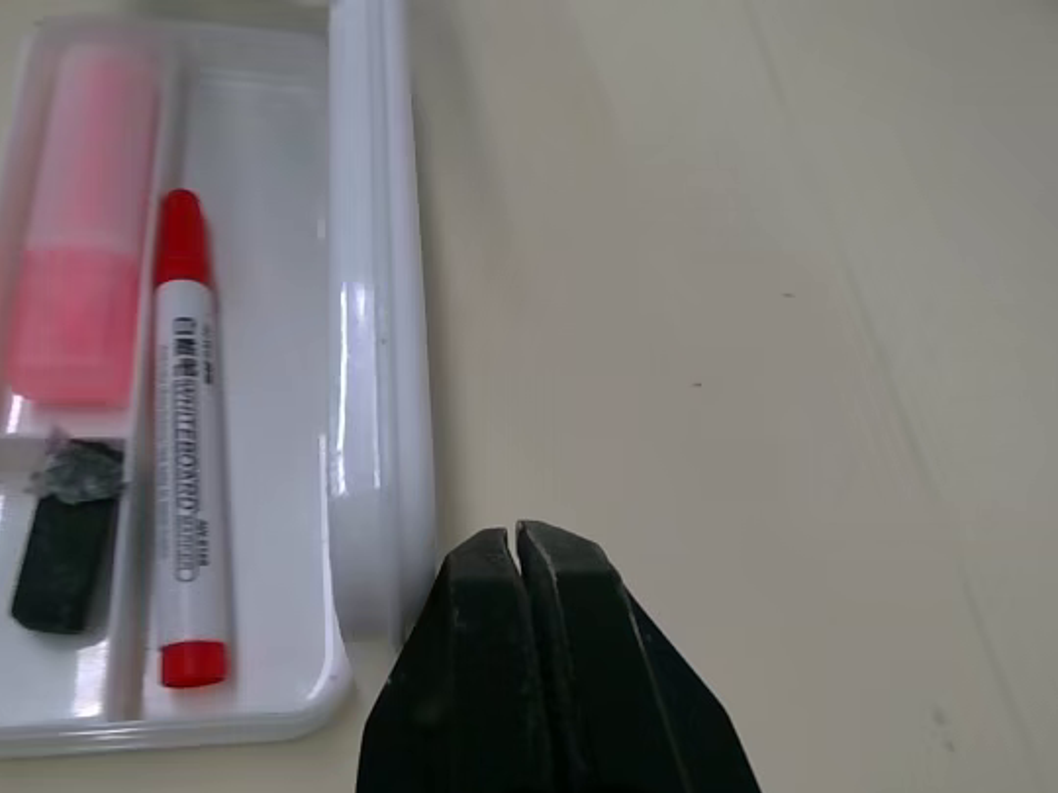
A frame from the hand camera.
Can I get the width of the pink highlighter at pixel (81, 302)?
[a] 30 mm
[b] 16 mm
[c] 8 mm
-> [a]
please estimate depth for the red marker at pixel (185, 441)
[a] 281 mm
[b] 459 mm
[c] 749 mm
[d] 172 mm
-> [d]
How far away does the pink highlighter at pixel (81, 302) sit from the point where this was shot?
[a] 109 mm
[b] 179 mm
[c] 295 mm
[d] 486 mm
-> [b]
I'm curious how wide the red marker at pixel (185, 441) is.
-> 14 mm
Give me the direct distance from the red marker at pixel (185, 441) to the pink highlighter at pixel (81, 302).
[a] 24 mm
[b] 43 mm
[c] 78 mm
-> [b]
